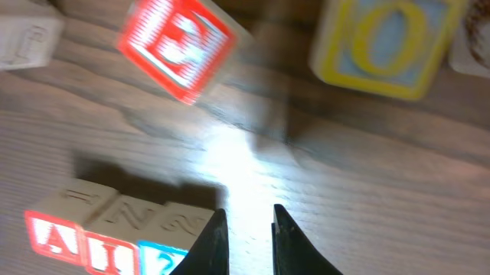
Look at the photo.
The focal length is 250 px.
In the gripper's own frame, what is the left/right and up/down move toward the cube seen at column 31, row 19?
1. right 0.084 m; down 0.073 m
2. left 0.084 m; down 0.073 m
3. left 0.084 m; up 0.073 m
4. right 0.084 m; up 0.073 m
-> 3
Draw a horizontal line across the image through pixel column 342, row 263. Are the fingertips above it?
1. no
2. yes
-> 2
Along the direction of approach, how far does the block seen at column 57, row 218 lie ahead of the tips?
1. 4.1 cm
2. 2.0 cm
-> 2
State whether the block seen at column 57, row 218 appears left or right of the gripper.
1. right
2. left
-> 2
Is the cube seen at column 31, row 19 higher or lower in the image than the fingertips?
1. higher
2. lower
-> 1
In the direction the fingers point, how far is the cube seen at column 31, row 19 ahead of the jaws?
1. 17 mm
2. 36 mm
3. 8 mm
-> 2
